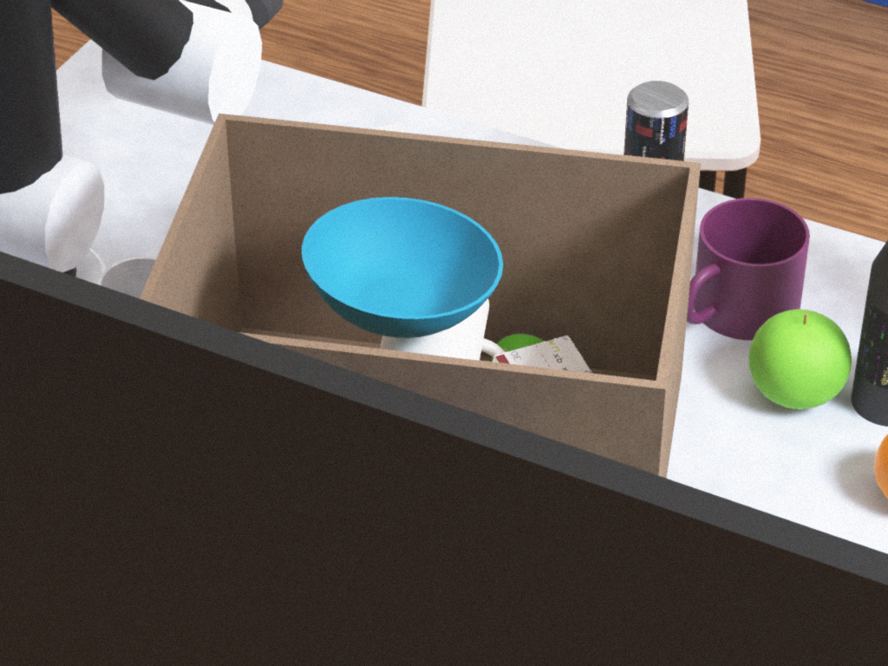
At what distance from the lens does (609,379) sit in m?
1.58

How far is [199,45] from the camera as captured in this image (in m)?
1.88

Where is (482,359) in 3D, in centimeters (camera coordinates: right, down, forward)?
(3.2, 2.2, 192.5)

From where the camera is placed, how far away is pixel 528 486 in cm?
119.1

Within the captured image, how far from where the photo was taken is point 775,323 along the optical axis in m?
1.85

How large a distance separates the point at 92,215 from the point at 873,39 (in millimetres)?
2322

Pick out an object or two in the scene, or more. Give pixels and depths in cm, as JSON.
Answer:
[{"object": "mug", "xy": [745, 286], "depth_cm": 190.9}]

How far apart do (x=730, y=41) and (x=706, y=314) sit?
1.27 meters

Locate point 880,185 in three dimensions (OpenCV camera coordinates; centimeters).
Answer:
(69.0, -23.4, 364.8)

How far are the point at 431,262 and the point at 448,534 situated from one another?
0.56 m

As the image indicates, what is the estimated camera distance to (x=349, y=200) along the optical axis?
1.84 m

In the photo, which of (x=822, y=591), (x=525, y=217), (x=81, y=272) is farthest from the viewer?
(x=81, y=272)

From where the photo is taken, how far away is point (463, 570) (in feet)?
4.12

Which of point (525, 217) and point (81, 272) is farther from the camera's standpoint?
point (81, 272)

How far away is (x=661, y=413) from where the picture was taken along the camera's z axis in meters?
1.59

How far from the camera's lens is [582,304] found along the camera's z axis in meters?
1.87

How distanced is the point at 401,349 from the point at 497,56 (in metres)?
1.42

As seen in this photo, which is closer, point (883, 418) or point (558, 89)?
point (883, 418)
